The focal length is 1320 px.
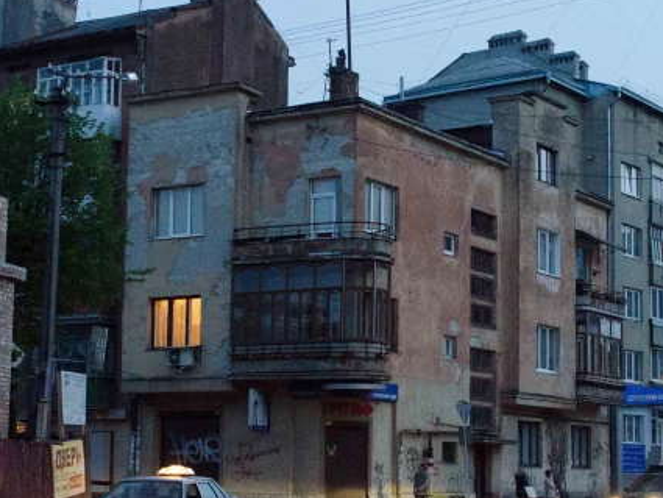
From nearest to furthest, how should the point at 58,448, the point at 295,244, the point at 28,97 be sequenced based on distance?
the point at 58,448, the point at 28,97, the point at 295,244

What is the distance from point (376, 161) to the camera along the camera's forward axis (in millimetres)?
41492

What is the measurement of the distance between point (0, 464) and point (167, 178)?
23275 millimetres

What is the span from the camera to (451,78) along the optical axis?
59435mm

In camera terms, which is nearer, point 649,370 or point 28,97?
point 28,97

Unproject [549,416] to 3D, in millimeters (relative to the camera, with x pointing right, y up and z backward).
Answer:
(8285, -6329, -49718)

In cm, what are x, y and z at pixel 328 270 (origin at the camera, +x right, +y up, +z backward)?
(-9, -66, -3973)

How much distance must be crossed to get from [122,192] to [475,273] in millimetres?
12405

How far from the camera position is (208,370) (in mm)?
41358

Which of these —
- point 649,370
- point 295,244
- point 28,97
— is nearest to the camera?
point 28,97

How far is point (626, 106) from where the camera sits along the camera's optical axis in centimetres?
5673

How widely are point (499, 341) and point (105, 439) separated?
14179 millimetres

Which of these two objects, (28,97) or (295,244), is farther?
(295,244)

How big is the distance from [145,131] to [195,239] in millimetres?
4393

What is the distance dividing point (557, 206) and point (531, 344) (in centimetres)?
566

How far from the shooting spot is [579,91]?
55.8 metres

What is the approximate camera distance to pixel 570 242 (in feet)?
166

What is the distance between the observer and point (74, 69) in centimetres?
4938

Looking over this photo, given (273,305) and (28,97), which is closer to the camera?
(28,97)

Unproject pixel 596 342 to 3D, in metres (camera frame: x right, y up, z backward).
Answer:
(10.43, -3.68, -51.56)

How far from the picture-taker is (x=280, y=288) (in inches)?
1590

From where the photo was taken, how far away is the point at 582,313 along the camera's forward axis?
51.0 meters

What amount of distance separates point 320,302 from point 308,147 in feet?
17.1
